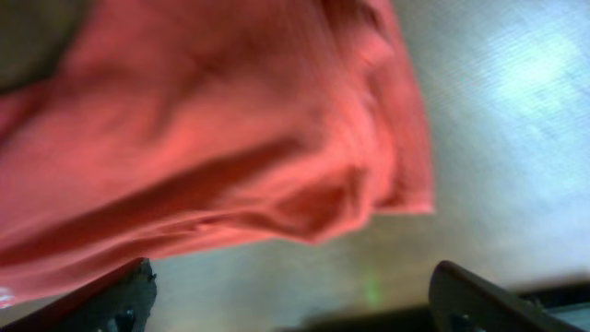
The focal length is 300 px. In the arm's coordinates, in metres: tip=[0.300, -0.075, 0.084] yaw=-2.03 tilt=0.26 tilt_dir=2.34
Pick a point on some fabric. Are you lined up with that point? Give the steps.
Fabric: at (169, 91)
Going straight down, the gripper lands at: (308, 122)
Error right in the image ≈ -0.071 m
Error up in the image ≈ 0.020 m
Image right, in the arm's axes = (cos(yaw), sin(yaw)) = (cos(-2.03), sin(-2.03)) = (-0.443, -0.896)
Image up, in the arm's axes = (-sin(yaw), cos(yaw)) = (0.896, -0.443)
Move = error right × image right + error up × image up = -0.071 × (-0.443, -0.896) + 0.020 × (0.896, -0.443) = (0.049, 0.055) m
Goal = tip + move = (0.300, -0.075) + (0.049, 0.055) = (0.349, -0.020) m
Distance to move = √(0.049² + 0.055²) = 0.074 m
Lined up (within 0.02 m)? 0.074 ≥ 0.02, so no
